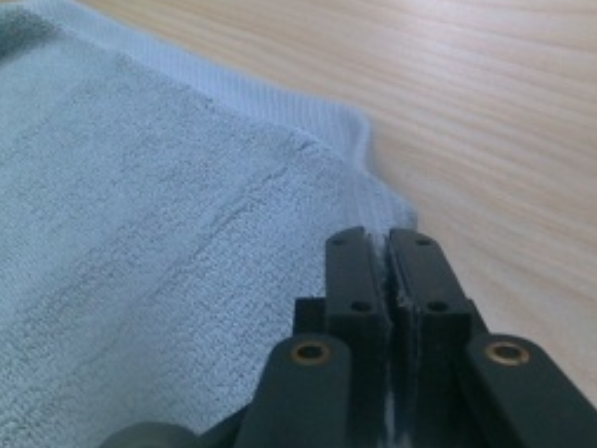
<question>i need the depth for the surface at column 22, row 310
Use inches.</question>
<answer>6.6 inches</answer>
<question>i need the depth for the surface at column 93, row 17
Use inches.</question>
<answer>11.1 inches</answer>
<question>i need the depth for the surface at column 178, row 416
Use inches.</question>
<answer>4.6 inches</answer>
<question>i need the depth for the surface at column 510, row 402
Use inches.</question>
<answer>2.3 inches</answer>
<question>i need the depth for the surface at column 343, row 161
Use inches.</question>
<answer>6.4 inches</answer>
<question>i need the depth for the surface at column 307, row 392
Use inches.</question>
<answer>2.4 inches</answer>
